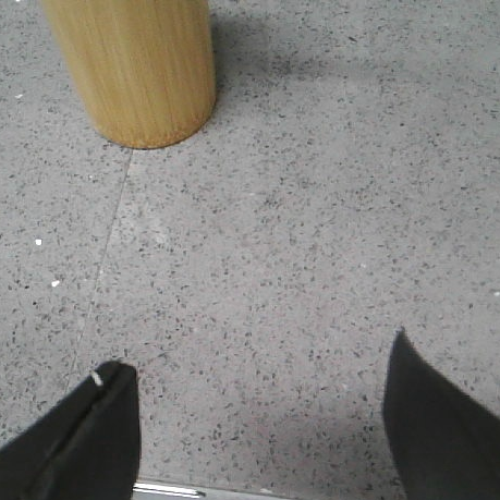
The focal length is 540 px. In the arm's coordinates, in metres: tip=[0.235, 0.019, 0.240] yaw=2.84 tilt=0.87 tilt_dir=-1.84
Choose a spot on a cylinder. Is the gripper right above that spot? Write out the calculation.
Cylinder: pixel (138, 55)
Where the gripper would land: (276, 473)
Offset right in the picture ≈ -0.058 m
Offset up in the picture ≈ 0.179 m
Picture right, in the arm's axes = (cos(yaw), sin(yaw)) = (cos(2.84), sin(2.84)) = (-0.955, 0.297)
Picture up, in the arm's axes = (-sin(yaw), cos(yaw)) = (-0.297, -0.955)
Move = offset right · picture right + offset up · picture up = -0.058 · (-0.955, 0.297) + 0.179 · (-0.297, -0.955) = (0.002, -0.188) m
Target = tip + move = (0.235, 0.019) + (0.002, -0.188) = (0.237, -0.169) m
Length of the move = √(0.002² + (-0.188)²) = 0.188 m
Lined up (within 0.02 m)? 0.188 ≥ 0.02, so no
